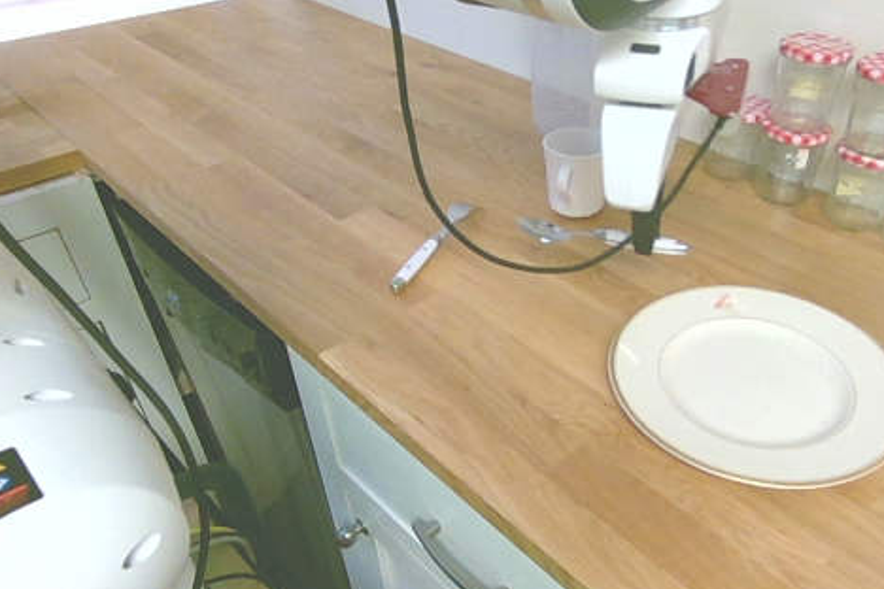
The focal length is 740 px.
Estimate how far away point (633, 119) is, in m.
0.520
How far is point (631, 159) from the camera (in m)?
0.531
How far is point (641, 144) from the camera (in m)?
0.523
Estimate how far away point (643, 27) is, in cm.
52.5
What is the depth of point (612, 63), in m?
0.516
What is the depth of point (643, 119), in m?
0.518
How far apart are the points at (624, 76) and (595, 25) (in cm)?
5.6
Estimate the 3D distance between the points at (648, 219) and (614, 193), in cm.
11.0
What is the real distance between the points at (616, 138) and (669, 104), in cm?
4.3
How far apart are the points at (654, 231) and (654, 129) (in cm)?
15.4
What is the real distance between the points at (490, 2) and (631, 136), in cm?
13.3
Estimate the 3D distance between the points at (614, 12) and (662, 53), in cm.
7.6
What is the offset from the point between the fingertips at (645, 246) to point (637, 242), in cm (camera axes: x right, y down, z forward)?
-0.9, -0.2, -1.4
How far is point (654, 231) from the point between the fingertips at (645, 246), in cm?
3.2
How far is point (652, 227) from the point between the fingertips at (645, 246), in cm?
3.5
